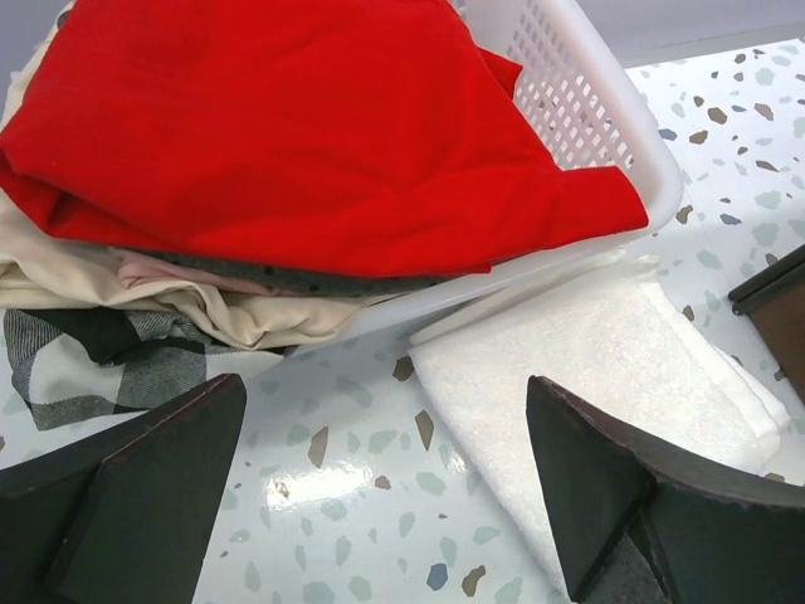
Determine how far the end effector tips are from the basket located at x=576, y=97. [millimetres]
281 millimeters
What's the camera's distance to the red cloth located at x=345, y=137, in millimetres?
277 millimeters
The white cloth located at x=601, y=332: left or right of the hand?
Right
hmm, the red cloth located at x=345, y=137... left of my hand or right?
Left
200 millimeters forward along the gripper axis — would that still leave it short of the white cloth located at x=601, y=332? Reply YES or NO.
NO
